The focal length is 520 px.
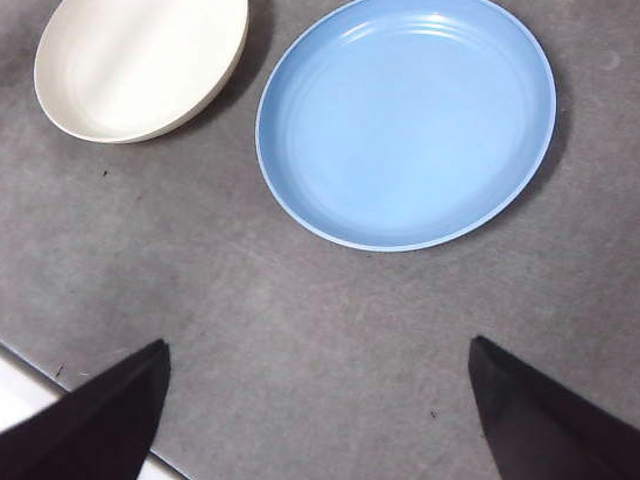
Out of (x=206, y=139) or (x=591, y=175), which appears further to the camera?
(x=206, y=139)

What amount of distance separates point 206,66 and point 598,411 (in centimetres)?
40.3

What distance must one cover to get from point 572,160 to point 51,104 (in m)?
0.405

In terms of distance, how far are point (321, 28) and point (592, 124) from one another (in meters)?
0.198

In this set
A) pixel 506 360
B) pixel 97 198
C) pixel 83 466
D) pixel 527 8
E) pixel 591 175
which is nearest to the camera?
pixel 83 466

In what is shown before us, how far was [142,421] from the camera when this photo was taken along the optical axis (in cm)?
10.7

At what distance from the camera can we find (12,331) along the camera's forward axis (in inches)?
16.05

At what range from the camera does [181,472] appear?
0.340 m

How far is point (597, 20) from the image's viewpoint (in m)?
0.360

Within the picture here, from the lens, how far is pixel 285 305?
357 mm

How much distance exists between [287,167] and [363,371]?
14.9 centimetres

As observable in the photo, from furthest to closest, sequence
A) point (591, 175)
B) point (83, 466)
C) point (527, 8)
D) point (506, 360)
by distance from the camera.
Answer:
point (527, 8)
point (591, 175)
point (506, 360)
point (83, 466)

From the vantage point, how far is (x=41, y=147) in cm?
46.2

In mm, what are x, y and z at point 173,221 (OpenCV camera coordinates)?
(-112, -14, 401)

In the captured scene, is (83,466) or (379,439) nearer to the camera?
(83,466)

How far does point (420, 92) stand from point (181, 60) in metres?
0.200

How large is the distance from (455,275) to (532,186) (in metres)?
0.076

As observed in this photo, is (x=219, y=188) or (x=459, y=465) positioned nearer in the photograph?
(x=459, y=465)

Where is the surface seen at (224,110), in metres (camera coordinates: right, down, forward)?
(-0.077, -0.105, 0.421)

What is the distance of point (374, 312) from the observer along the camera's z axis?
0.340m

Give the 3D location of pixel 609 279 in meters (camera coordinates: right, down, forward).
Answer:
(0.169, 0.023, 0.309)

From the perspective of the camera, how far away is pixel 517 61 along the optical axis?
1.148 ft

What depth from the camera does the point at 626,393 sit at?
28.9 centimetres
